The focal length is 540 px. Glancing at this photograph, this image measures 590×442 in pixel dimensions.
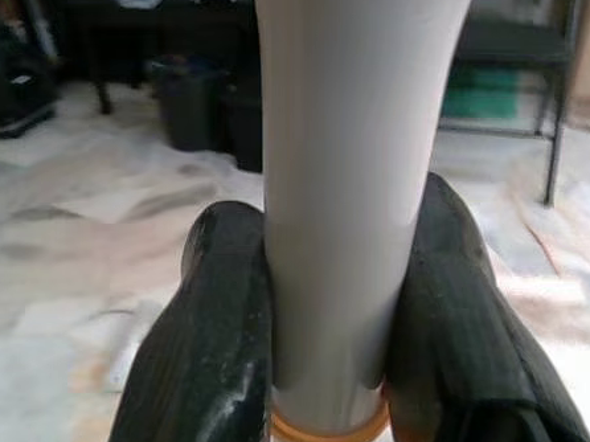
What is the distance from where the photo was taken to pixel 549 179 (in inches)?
54.00

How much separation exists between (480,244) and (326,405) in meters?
0.035

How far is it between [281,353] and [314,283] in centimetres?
1.7

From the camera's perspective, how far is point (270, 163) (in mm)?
66

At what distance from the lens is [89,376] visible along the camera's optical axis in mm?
996

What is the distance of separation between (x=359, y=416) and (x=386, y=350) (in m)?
0.014

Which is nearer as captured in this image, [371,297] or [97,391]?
[371,297]

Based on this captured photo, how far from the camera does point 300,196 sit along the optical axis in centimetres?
6.5

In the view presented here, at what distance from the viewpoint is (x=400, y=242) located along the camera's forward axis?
7.0cm

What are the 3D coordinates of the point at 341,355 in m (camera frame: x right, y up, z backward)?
(0.007, -0.019, -0.078)

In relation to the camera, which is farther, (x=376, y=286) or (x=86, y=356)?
(x=86, y=356)

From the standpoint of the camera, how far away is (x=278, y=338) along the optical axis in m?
0.081

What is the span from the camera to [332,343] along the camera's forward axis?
0.251ft

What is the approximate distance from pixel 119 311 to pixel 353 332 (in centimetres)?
113.5

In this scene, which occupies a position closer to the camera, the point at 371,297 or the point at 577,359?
the point at 371,297

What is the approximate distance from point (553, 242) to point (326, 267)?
133.6cm

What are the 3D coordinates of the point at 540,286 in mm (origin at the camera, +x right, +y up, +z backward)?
(516, -137, -1147)

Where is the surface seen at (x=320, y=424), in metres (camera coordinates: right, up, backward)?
(0.004, -0.033, -0.089)

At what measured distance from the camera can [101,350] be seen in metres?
1.046

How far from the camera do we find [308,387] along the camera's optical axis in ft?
0.274

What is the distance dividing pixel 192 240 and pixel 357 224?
1.40 inches
